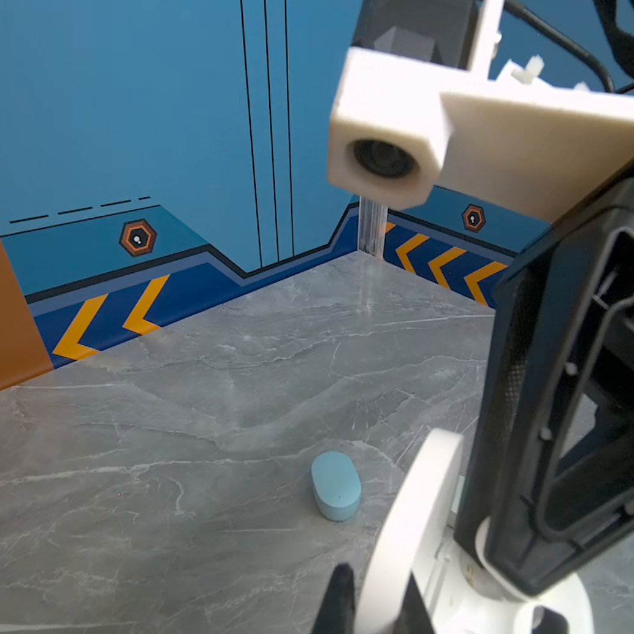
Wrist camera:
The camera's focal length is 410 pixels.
At its longest, the closed pale blue-green oval case measures roughly 6.0 centimeters.
The width of the closed pale blue-green oval case is 4.2 centimeters.
The lid is at a depth of 8.6 centimeters.
